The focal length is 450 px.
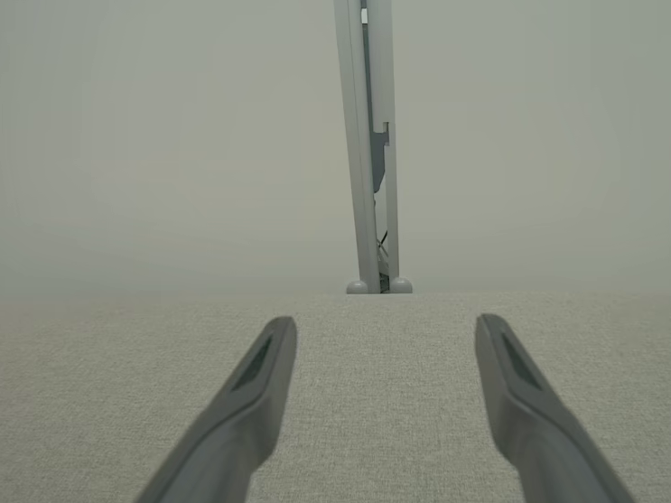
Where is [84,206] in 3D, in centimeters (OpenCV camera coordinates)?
(-41.1, -7.2, 77.9)

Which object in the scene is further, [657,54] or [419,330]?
[657,54]

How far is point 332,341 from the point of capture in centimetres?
38.4

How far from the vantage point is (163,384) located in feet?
1.146

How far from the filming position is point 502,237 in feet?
2.346

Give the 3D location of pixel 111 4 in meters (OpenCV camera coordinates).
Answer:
(-0.301, -0.331, 0.653)

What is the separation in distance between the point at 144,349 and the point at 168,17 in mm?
477

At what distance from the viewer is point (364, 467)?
25.4 cm

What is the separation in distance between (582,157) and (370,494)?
603mm

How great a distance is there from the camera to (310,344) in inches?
15.12

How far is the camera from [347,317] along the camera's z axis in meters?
0.428

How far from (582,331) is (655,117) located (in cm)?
42.4

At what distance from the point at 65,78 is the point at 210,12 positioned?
241 millimetres

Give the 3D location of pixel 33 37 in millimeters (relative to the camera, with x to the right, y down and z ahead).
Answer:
(-421, -298, 680)

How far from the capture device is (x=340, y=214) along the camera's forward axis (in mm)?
737

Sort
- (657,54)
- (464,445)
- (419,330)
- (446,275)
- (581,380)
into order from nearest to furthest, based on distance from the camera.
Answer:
(464,445), (581,380), (419,330), (657,54), (446,275)

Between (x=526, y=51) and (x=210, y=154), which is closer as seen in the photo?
(x=526, y=51)

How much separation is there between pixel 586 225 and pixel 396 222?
305 millimetres

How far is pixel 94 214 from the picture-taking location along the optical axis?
78.2 centimetres

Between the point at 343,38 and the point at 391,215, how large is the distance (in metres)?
0.263

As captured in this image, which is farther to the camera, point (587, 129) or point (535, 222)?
point (535, 222)

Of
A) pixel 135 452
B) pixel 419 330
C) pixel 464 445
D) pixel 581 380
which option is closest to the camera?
pixel 464 445

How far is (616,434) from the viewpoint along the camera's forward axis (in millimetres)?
258
